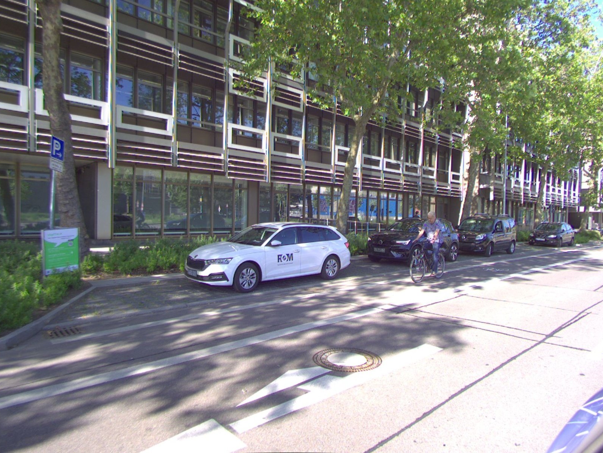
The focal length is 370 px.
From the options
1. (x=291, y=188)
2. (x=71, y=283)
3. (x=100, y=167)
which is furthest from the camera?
(x=291, y=188)

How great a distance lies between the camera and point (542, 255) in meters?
16.9

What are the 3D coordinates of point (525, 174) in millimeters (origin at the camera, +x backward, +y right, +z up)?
(-37529, 22066, 4959)

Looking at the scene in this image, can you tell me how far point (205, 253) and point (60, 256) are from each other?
2803 mm

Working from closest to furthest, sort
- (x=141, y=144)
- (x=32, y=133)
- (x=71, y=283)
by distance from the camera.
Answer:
(x=71, y=283), (x=32, y=133), (x=141, y=144)

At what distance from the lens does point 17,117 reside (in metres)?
12.0

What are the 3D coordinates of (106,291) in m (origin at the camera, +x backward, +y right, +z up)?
(-7.67, -4.06, -1.30)

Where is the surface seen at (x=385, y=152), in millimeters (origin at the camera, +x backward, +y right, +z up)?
(-30061, 6730, 5692)

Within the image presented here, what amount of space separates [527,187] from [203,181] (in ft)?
119

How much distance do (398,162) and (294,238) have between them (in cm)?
2138

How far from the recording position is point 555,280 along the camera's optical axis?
9.89 metres

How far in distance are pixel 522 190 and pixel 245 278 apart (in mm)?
37637

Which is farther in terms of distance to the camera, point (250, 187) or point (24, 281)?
point (250, 187)

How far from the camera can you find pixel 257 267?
8.40m

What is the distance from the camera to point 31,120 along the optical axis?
1226cm

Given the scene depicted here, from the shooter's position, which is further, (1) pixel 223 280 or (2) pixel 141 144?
(2) pixel 141 144

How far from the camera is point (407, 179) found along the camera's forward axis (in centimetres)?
2970

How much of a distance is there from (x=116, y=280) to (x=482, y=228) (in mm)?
14998

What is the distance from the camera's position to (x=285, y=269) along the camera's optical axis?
350 inches

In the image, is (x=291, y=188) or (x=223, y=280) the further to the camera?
(x=291, y=188)

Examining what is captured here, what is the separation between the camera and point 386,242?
12766 millimetres

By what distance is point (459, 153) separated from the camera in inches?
1355

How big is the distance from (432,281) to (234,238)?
515cm
